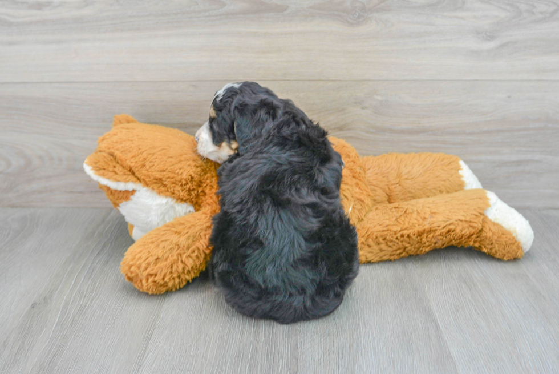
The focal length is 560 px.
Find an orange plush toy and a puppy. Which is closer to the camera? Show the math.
Orange plush toy: pixel (368, 200), depth ≈ 75.6 cm
Puppy: pixel (276, 208), depth ≈ 63.2 cm
Depths: 63.2 < 75.6
Answer: puppy
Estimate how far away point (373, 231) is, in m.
0.740
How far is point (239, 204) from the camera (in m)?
0.639
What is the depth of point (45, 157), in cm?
89.5
